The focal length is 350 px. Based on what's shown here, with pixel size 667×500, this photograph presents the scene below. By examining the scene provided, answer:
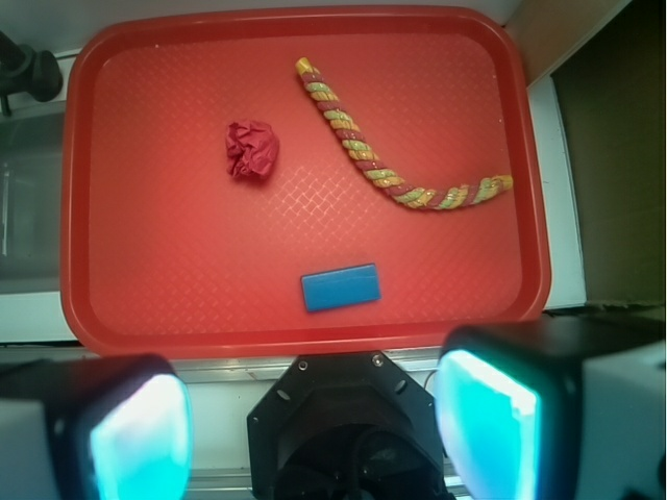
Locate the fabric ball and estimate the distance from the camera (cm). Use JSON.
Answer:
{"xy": [252, 149], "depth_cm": 25.9}

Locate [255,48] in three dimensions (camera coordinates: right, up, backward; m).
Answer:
(-0.055, 0.186, -0.301)

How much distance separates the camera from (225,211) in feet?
0.954

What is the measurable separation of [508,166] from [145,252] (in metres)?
0.324

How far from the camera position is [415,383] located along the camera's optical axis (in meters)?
0.268

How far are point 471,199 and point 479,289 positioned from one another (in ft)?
0.251

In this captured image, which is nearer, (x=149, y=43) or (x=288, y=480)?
(x=288, y=480)

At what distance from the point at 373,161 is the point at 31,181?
12.38 inches

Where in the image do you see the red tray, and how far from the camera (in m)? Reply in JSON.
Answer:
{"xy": [168, 314], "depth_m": 0.284}

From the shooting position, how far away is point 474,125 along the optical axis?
30.0 cm

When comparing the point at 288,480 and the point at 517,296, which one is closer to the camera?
the point at 288,480

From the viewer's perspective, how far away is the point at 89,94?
294 mm

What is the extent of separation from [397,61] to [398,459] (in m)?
0.314

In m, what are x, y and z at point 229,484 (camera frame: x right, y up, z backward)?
(-0.074, -0.194, -0.280)

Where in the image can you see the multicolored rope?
(360, 151)

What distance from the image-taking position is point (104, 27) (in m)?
0.296

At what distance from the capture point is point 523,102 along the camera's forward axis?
29.1 cm

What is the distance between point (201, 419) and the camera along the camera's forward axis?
0.284 m

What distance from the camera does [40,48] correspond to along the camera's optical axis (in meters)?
0.304

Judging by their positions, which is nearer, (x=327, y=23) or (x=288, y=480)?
(x=288, y=480)
